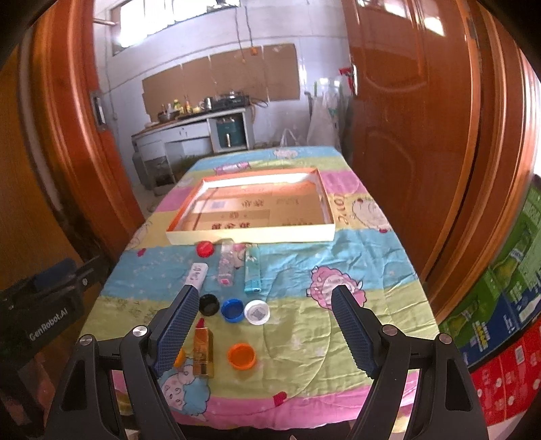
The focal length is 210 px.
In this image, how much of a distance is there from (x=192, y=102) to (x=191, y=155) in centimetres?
63.3

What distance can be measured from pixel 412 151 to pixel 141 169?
254.2 cm

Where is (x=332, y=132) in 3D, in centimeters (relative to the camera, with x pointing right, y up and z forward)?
(49.2, 74.2, 137.8)

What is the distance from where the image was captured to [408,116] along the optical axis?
19.57 inches

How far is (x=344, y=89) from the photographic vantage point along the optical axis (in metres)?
1.691

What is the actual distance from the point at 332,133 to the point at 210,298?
1.503 m

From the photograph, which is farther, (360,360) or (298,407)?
(298,407)

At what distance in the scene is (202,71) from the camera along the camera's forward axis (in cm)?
166.4

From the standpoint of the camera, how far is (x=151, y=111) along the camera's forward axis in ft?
6.286

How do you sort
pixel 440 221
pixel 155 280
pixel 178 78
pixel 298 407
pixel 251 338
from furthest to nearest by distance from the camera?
pixel 178 78, pixel 440 221, pixel 155 280, pixel 251 338, pixel 298 407

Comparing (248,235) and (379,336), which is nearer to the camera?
(379,336)

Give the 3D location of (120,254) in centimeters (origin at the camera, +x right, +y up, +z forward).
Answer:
(-32.1, -4.9, 37.6)

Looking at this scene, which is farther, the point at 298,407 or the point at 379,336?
the point at 298,407

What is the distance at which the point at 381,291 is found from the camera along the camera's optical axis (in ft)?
0.802

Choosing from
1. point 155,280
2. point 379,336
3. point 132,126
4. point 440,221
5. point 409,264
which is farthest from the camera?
point 132,126

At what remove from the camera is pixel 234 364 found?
19.0 cm

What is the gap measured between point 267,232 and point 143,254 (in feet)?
0.812

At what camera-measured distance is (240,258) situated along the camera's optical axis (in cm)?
32.7

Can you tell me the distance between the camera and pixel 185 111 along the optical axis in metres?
1.903

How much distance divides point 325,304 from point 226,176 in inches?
15.73

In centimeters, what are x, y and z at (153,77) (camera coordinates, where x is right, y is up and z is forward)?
(-130.8, 178.0, 165.2)

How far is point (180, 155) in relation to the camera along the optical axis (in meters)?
2.007

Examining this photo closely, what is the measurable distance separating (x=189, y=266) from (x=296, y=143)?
133.1 cm
